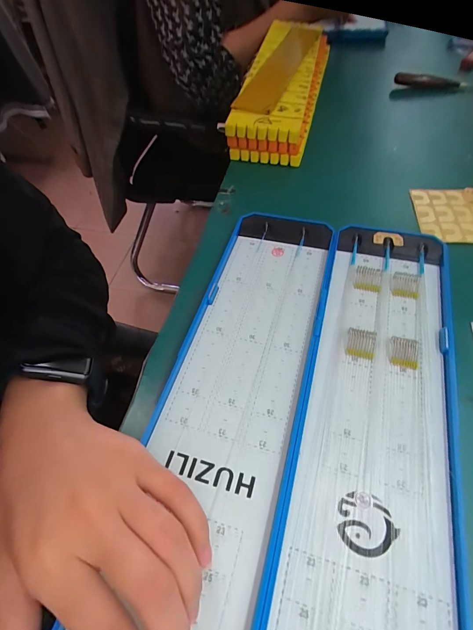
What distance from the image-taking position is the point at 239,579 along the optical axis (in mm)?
163

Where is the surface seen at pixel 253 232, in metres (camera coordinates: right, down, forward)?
(0.016, -0.075, 0.300)

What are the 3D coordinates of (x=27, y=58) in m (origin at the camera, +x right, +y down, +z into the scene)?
(-0.976, -1.200, 1.554)

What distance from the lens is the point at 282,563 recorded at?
0.543 feet

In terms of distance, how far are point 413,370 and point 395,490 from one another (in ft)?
0.251

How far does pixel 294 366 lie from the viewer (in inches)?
8.89

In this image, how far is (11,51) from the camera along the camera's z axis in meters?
1.496

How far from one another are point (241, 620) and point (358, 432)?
0.110m

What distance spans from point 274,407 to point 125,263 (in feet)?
3.565

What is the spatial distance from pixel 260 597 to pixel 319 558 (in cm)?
3.4

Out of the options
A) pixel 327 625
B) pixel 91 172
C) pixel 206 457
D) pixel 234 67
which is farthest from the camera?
pixel 91 172

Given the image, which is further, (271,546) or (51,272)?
(51,272)

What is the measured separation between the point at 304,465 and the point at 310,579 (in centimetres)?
5.2

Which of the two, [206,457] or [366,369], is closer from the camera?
[206,457]

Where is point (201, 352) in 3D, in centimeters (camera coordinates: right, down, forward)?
(-2.5, 2.6, 23.7)

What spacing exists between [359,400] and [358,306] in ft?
0.243

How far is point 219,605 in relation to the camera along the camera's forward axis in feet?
0.517

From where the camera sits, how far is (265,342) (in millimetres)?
238

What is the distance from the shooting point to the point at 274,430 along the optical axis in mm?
202

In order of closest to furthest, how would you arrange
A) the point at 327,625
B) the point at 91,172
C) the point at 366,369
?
the point at 327,625, the point at 366,369, the point at 91,172

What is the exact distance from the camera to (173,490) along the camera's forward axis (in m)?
0.161

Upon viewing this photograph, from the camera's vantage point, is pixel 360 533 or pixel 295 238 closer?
pixel 360 533

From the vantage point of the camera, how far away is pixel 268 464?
0.629 ft
